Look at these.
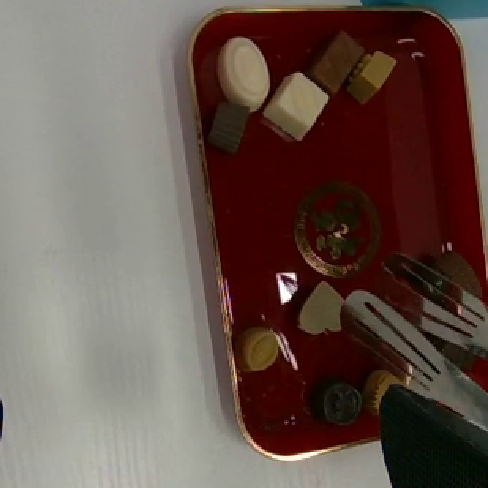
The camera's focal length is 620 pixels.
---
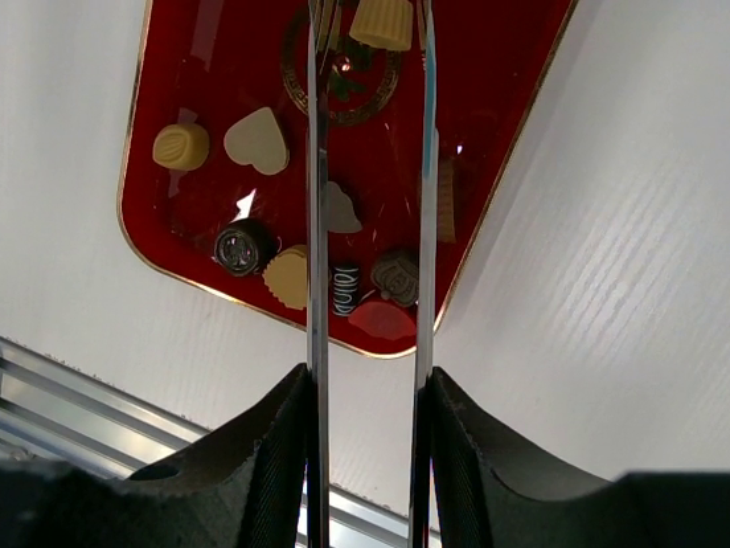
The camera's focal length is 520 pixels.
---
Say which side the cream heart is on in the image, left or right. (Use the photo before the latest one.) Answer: right
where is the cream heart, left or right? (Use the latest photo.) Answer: left
